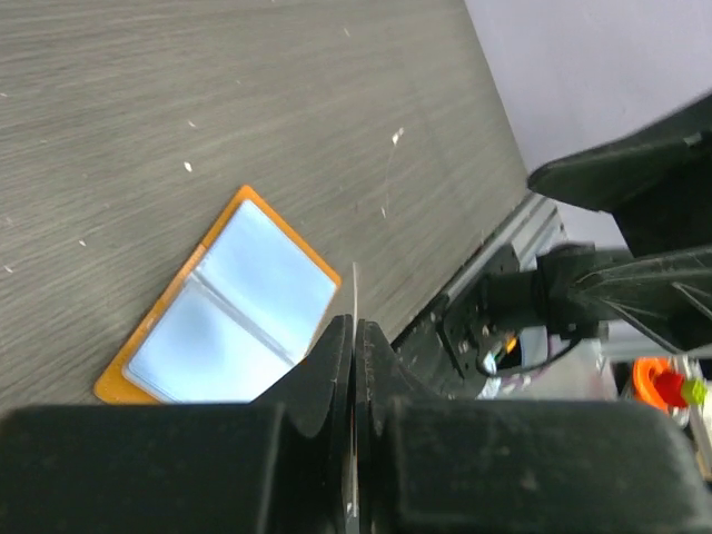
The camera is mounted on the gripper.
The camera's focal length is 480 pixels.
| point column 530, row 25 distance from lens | 64.4cm |
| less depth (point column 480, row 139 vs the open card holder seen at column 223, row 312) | the open card holder seen at column 223, row 312 |
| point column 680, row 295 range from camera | 18.3cm |
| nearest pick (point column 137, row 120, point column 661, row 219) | point column 661, row 219 |
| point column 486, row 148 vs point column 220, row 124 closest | point column 220, row 124 |
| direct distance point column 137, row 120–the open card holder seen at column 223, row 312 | 12.2cm |
